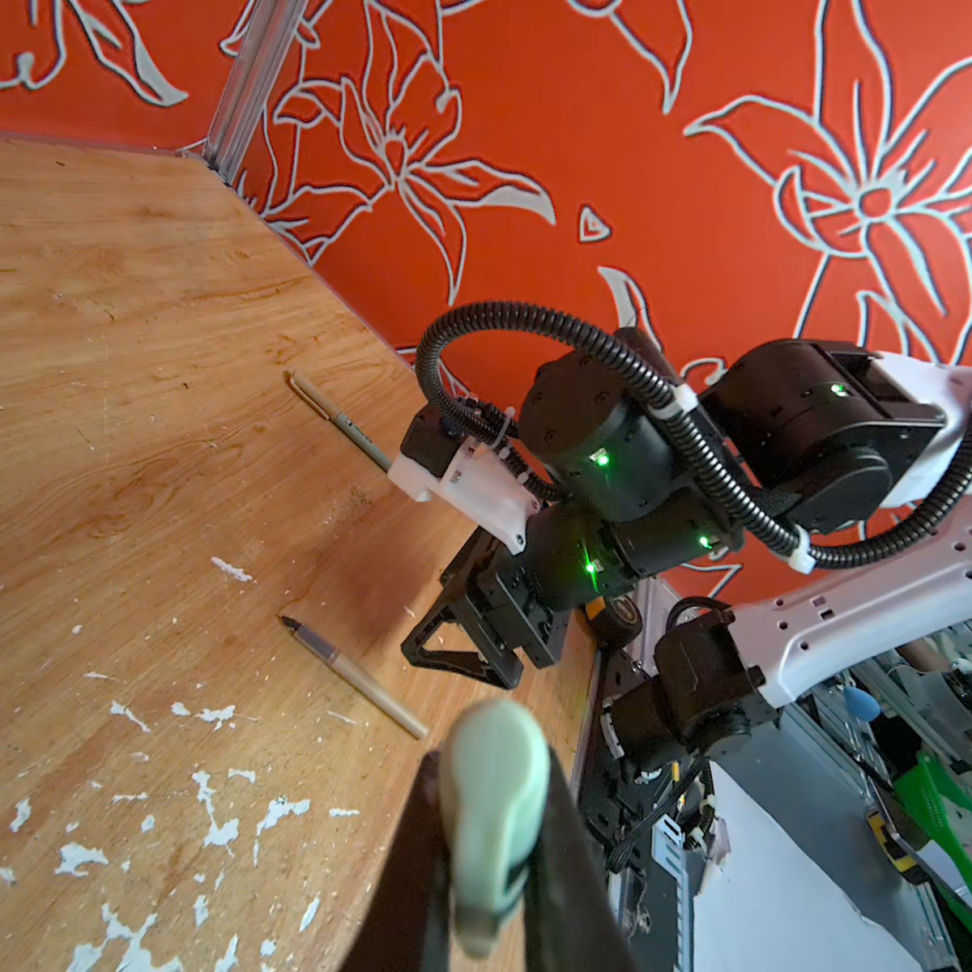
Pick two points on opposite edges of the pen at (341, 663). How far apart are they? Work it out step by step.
Physical size ≈ 12.4 cm
Endpoints: (283, 615), (426, 734)
Size in the image = √((426 − 283)² + (734 − 615)²) = 186 px
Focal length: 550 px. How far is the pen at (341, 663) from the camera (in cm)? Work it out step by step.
Distance = focal length × physical size / size in the image = 550 × 12.4 / 186 = 36.7 cm
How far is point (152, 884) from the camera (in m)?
0.246
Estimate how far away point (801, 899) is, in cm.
52.8
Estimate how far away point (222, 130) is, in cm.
71.1
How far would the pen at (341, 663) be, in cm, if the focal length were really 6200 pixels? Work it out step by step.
Distance = focal length × physical size / size in the image = 6200 × 12.4 / 186 = 413.3 cm
